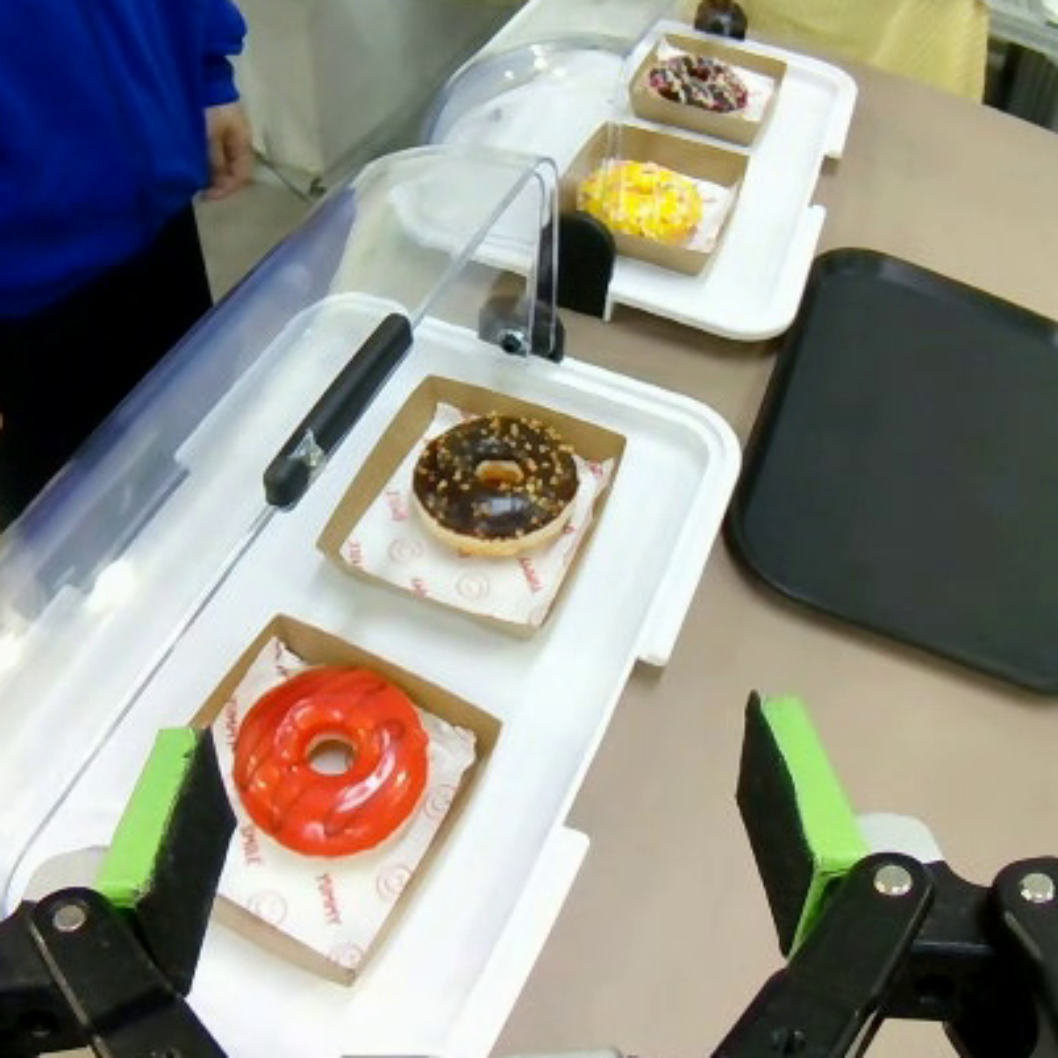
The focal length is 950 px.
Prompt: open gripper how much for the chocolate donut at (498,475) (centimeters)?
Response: around 9.2 centimeters

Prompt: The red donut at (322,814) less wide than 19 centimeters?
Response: yes

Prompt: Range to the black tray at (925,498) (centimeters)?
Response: around 54.6 centimeters

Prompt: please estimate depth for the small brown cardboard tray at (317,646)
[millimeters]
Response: around 468 millimeters

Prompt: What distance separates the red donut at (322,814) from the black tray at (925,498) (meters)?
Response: around 0.415 meters

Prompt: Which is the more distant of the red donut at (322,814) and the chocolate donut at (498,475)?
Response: the chocolate donut

